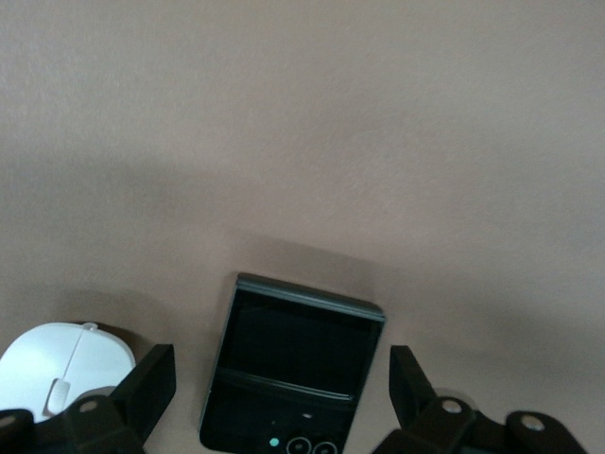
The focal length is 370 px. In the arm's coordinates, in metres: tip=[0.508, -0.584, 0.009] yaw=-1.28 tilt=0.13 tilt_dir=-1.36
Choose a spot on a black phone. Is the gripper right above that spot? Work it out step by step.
Black phone: pixel (293, 373)
Going straight down, the gripper lands at: (282, 368)
Error right in the image ~ 0.005 m
Error up in the image ~ -0.003 m
Image right, in the arm's axes = (cos(yaw), sin(yaw)) = (cos(-1.28), sin(-1.28)) = (0.287, -0.958)
Image up, in the arm's axes = (-sin(yaw), cos(yaw)) = (0.958, 0.287)
Move = error right * image right + error up * image up = 0.005 * (0.287, -0.958) + (-0.003) * (0.958, 0.287) = (-0.001, -0.006) m
New position = tip + move = (0.508, -0.584) + (-0.001, -0.006) = (0.507, -0.590) m
Distance to move = sqrt((-0.001)**2 + (-0.006)**2) = 0.006 m
Lined up (within 0.02 m)? 0.006 < 0.02, so yes
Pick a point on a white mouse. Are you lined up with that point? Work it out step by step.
White mouse: pixel (59, 371)
Going straight down, the gripper lands at: (282, 368)
Error right in the image ~ -0.091 m
Error up in the image ~ 0.009 m
Image right, in the arm's axes = (cos(yaw), sin(yaw)) = (cos(-1.28), sin(-1.28)) = (0.287, -0.958)
Image up, in the arm's axes = (-sin(yaw), cos(yaw)) = (0.958, 0.287)
Move = error right * image right + error up * image up = -0.091 * (0.287, -0.958) + 0.009 * (0.958, 0.287) = (-0.017, 0.090) m
New position = tip + move = (0.508, -0.584) + (-0.017, 0.090) = (0.491, -0.494) m
Distance to move = sqrt((-0.017)**2 + 0.090**2) = 0.092 m
Lined up (within 0.02 m)? 0.092 >= 0.02, so no
